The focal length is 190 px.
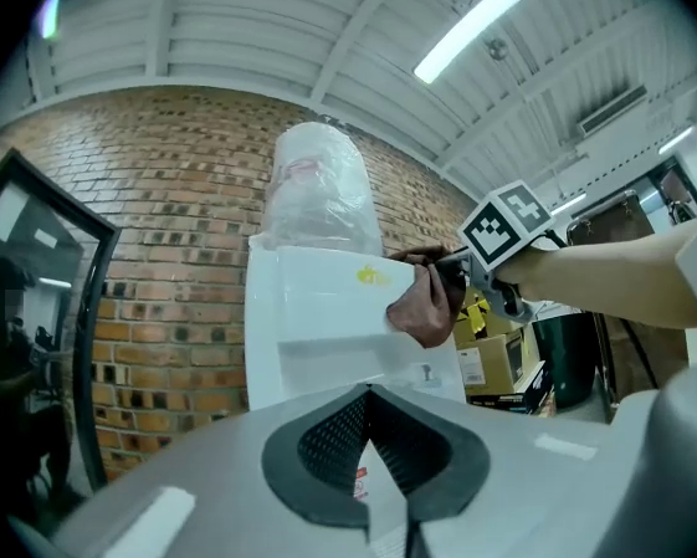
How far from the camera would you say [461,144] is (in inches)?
72.15

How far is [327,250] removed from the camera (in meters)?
0.221

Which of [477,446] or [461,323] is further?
[461,323]

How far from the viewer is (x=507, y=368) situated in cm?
48.7

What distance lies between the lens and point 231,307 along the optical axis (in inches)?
20.14

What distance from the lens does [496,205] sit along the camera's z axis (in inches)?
6.18

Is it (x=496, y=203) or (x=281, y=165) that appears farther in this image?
(x=281, y=165)

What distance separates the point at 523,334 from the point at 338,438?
99.0 centimetres

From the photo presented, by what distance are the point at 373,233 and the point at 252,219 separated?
516 mm

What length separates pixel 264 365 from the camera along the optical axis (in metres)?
0.145

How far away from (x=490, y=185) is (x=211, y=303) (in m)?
3.580

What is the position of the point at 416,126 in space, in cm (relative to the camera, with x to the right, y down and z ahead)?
(73.6, -176.6, 174.8)

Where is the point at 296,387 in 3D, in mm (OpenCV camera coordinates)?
(-56, 110, 174)

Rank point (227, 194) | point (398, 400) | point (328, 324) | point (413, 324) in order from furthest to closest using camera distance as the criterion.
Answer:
point (227, 194)
point (413, 324)
point (328, 324)
point (398, 400)

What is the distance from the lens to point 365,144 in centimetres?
132.0

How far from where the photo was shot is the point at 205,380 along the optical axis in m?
0.400

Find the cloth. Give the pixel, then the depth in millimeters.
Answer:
(423, 307), 234 millimeters

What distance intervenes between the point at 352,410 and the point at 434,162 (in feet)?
9.489
